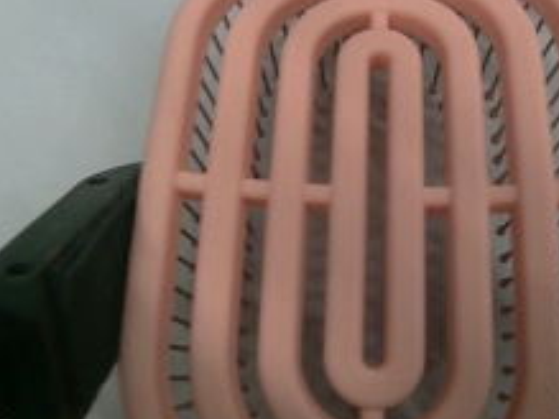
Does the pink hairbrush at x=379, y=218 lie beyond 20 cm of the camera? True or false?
false
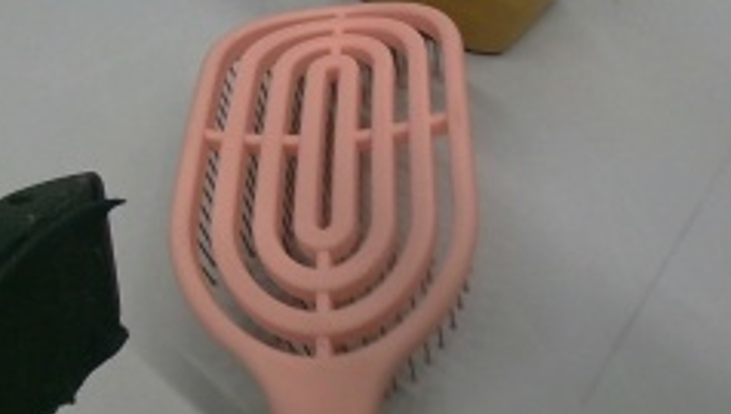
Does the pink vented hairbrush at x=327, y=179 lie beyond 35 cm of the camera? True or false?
false
